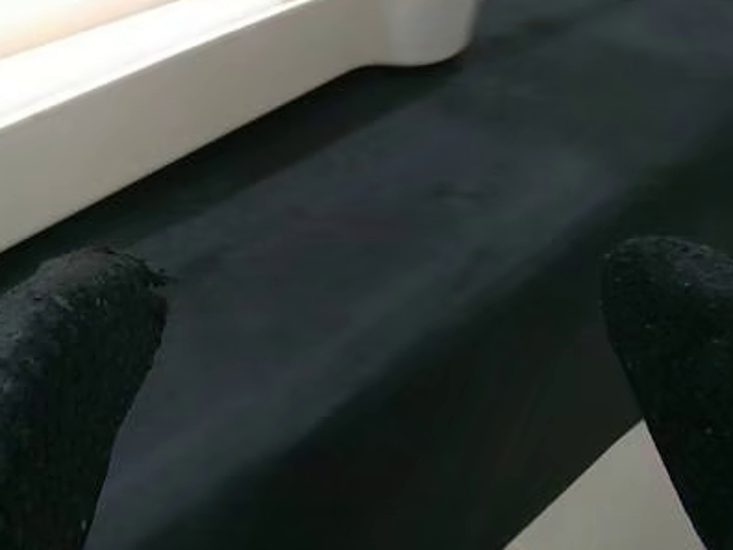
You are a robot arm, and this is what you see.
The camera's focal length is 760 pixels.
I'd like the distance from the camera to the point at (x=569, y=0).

32.9 cm.

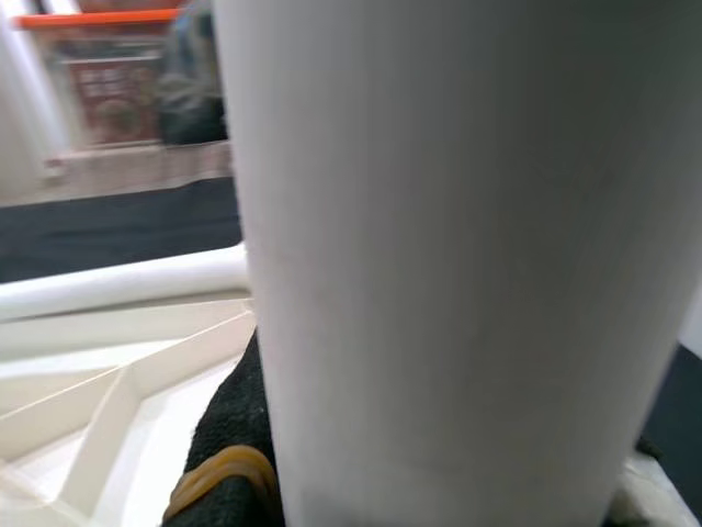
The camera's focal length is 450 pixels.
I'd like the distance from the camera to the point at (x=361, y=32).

4.1 cm.

